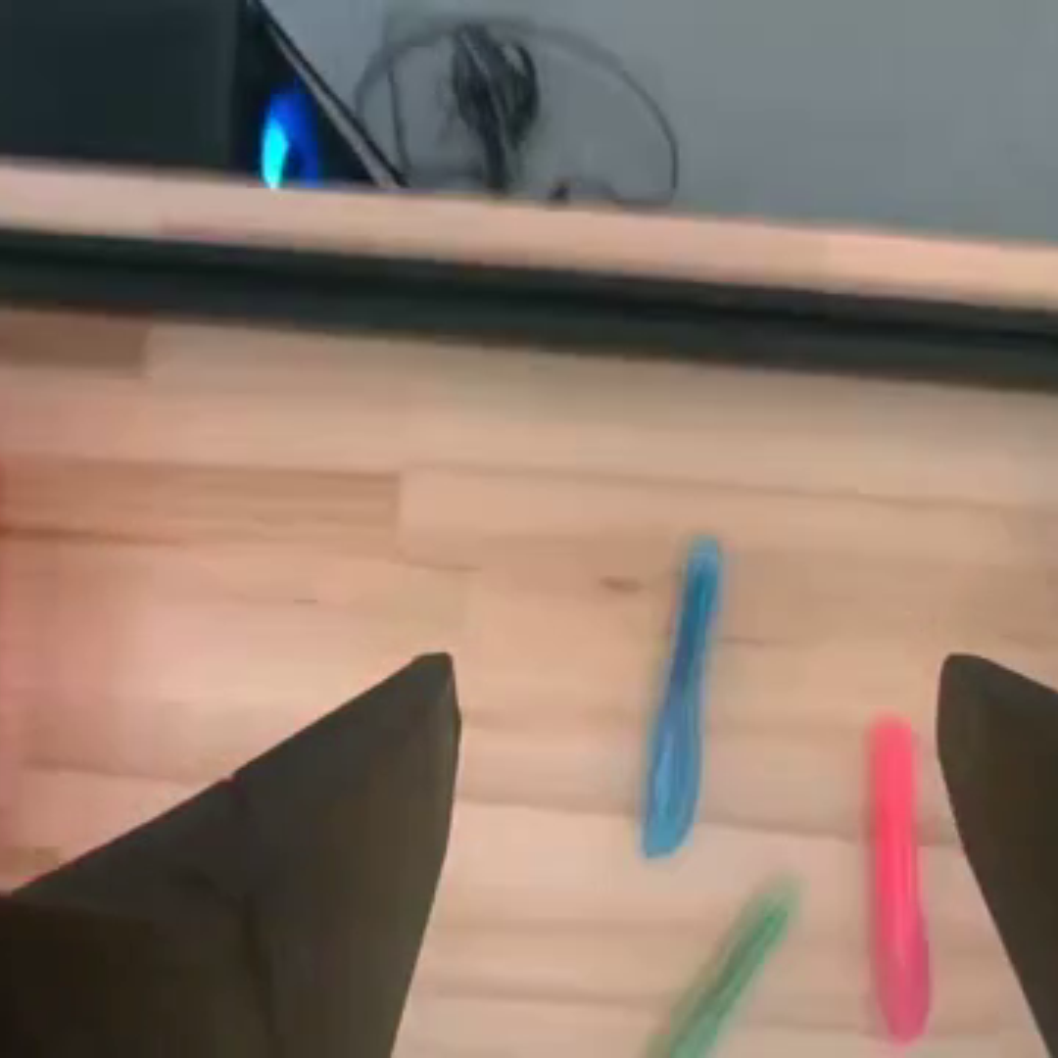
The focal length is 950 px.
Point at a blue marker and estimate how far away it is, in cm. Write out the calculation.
Location: (671, 792)
Opposite edges: (665, 852), (698, 539)
Span in pixels = √((698 - 665)² + (852 - 539)²) = 315 px
Actual span ≈ 8.9 cm
Distance from the camera = focal length · actual span / span in pixels = 950 · 8.9 / 315 = 26.8 cm
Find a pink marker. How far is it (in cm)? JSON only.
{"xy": [900, 944], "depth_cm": 26.6}
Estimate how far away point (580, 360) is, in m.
0.27
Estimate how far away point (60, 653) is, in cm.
27.3
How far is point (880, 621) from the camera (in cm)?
27.0
